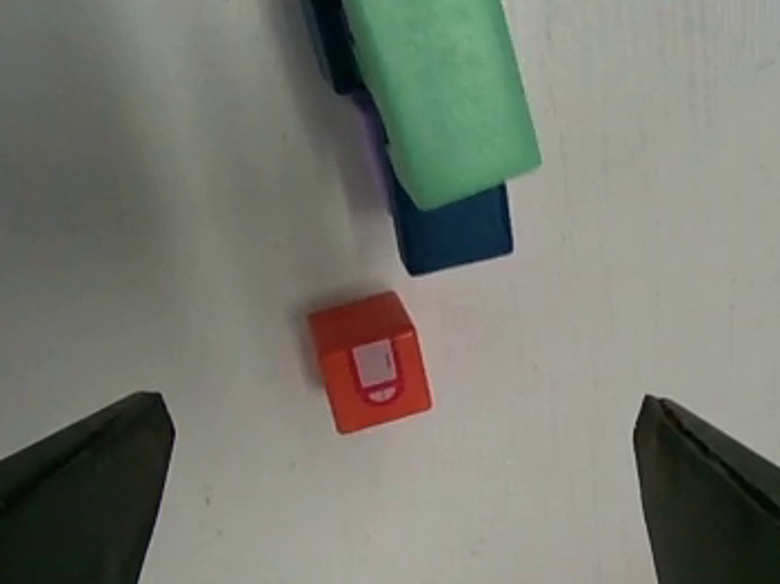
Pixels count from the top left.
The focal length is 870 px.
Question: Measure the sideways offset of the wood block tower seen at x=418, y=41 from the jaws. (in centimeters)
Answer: right by 0.2cm

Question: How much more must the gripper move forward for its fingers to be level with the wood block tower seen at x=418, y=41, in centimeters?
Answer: about 7.6cm

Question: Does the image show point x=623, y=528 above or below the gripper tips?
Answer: below

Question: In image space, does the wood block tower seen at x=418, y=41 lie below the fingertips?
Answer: no

